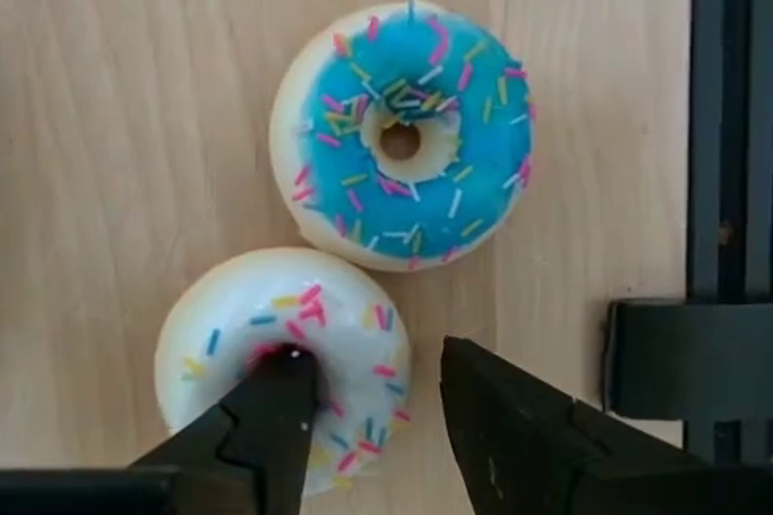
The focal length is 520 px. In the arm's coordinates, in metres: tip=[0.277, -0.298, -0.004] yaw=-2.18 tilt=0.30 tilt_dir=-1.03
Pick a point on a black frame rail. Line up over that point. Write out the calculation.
Black frame rail: at (751, 161)
Where the gripper would land: (372, 351)
Offset right in the image ≈ 0.085 m
Offset up in the image ≈ 0.040 m
Image right, in the arm's axes = (cos(yaw), sin(yaw)) = (cos(-2.18), sin(-2.18)) = (-0.572, -0.820)
Image up, in the arm's axes = (-sin(yaw), cos(yaw)) = (0.820, -0.572)
Move = offset right · image right + offset up · image up = 0.085 · (-0.572, -0.820) + 0.040 · (0.820, -0.572) = (-0.016, -0.093) m
New position = tip + move = (0.277, -0.298) + (-0.016, -0.093) = (0.261, -0.391) m
Distance to move = √((-0.016)² + (-0.093)²) = 0.094 m
Lined up to begin with (within 0.02 m)? 0.094 ≥ 0.02, so no
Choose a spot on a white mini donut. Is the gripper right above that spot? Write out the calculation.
White mini donut: at (360, 353)
Where the gripper would land: (372, 351)
Offset right in the image ≈ -0.005 m
Offset up in the image ≈ 0.002 m
Image right, in the arm's axes = (cos(yaw), sin(yaw)) = (cos(-2.18), sin(-2.18)) = (-0.572, -0.820)
Image up, in the arm's axes = (-sin(yaw), cos(yaw)) = (0.820, -0.572)
Move = offset right · image right + offset up · image up = -0.005 · (-0.572, -0.820) + 0.002 · (0.820, -0.572) = (0.004, 0.003) m
New position = tip + move = (0.277, -0.298) + (0.004, 0.003) = (0.281, -0.295) m
Distance to move = √(0.004² + 0.003²) = 0.005 m
Lined up (within 0.02 m)? 0.005 < 0.02, so yes
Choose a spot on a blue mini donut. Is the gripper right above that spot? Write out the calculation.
Blue mini donut: at (400, 129)
Where the gripper would land: (372, 351)
Offset right in the image ≈ 0.004 m
Offset up in the image ≈ 0.044 m
Image right, in the arm's axes = (cos(yaw), sin(yaw)) = (cos(-2.18), sin(-2.18)) = (-0.572, -0.820)
Image up, in the arm's axes = (-sin(yaw), cos(yaw)) = (0.820, -0.572)
Move = offset right · image right + offset up · image up = 0.004 · (-0.572, -0.820) + 0.044 · (0.820, -0.572) = (0.034, -0.028) m
New position = tip + move = (0.277, -0.298) + (0.034, -0.028) = (0.311, -0.326) m
Distance to move = √(0.034² + (-0.028)²) = 0.044 m
Lined up (within 0.02 m)? 0.044 ≥ 0.02, so no
